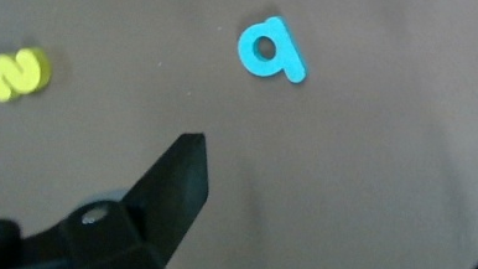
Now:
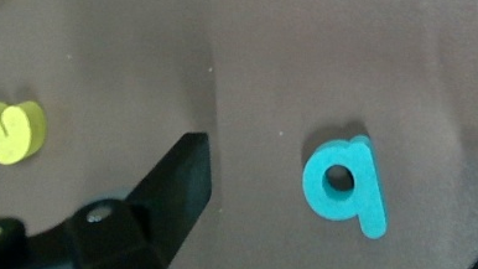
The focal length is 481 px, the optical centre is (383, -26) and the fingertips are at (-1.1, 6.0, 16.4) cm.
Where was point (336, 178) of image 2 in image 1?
[264, 49]
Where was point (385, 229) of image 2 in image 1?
[305, 73]
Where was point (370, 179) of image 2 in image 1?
[286, 41]
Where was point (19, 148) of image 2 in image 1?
[33, 80]
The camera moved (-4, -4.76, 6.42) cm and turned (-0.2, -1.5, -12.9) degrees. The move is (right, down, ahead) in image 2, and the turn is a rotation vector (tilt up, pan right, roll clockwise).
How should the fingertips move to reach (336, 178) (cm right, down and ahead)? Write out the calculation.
Same point in image 1: (264, 49)
Lens distortion: small
Without the rotation = (264, 49) rotated by (0.2, 1.5, 12.9) degrees = (264, 20)
Shift in y = 20 - 178 = -158 px
Pixels from centre = 20 - (-26) = 46 px
Depth = (focal length × move down - pixels from centre × move ahead) / shift = (481 × (-4.76) - 46 × 6.42) / (-158) = (-2289.56 - 295.32) / (-158) = -2584.88 / (-158) = 16.4 cm
Right of the camera = (x - centre x) × depth / focal length = (336 - 383) × 16.4 / 481 = -1.6 cm
Down from the camera = (y - centre y) × depth / focal length = (178 - (-26)) × 16.4 / 481 = 7.0 cm
From the fingertips = (right, down, depth) - fingertips = (-1.6, 7.0, 16.4) - (-1.1, 6.0, 16.4) = (-0.5, 1.0, 0.0) cm
Would closing now pinch that exact spot? yes
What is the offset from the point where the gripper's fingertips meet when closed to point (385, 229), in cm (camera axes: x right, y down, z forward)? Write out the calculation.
Same point in image 1: (305, 73)
Lens distortion: small
Without the rotation = (305, 73) rotated by (0.2, 1.5, 12.9) degrees = (298, 52)
Shift in y = 52 - 229 = -177 px
Pixels from centre = 52 - (-26) = 78 px
Depth = (focal length × move down - pixels from centre × move ahead) / shift = (481 × (-4.76) - 78 × 6.42) / (-177) = (-2289.56 - 500.76) / (-177) = -2790.32 / (-177) = 15.8 cm
Right of the camera = (x - centre x) × depth / focal length = (385 - 383) × 15.8 / 481 = 0.1 cm
Down from the camera = (y - centre y) × depth / focal length = (229 - (-26)) × 15.8 / 481 = 8.4 cm
From the fingertips = (right, down, depth) - fingertips = (0.1, 8.4, 15.8) - (-1.1, 6.0, 16.4) = (1.2, 2.4, -0.6) cm
Would closing now pinch that exact spot? no
